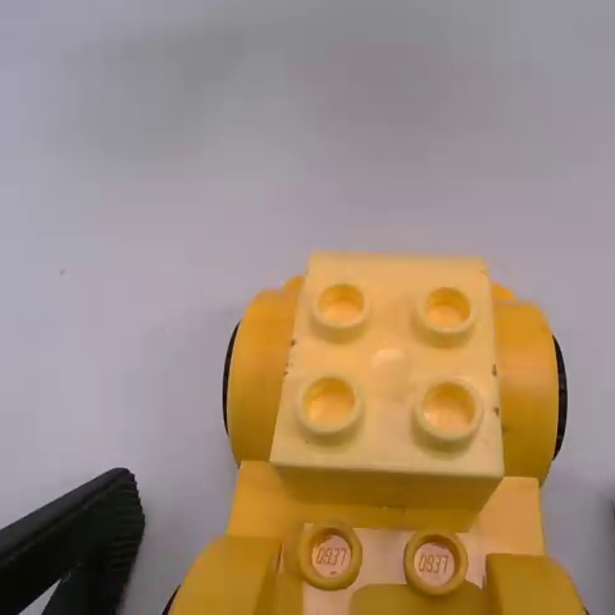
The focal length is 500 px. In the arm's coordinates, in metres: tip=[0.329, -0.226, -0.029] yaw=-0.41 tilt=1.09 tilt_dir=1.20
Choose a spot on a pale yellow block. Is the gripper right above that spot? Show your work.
Pale yellow block: at (387, 365)
Spot straight below the gripper: (381, 493)
Gap right in the image ≈ 0.003 m
Gap up in the image ≈ 0.010 m
Image right, in the arm's axes = (cos(yaw), sin(yaw)) = (cos(-0.41), sin(-0.41)) = (0.917, -0.399)
Image up, in the arm's axes = (-sin(yaw), cos(yaw)) = (0.399, 0.917)
Move = gap right × image right + gap up × image up = 0.003 × (0.917, -0.399) + 0.010 × (0.399, 0.917) = (0.007, 0.008) m
New position = tip + move = (0.329, -0.226) + (0.007, 0.008) = (0.336, -0.218) m
Length of the move = √(0.007² + 0.008²) = 0.011 m
Lined up (within 0.02 m)? 0.011 < 0.02, so yes
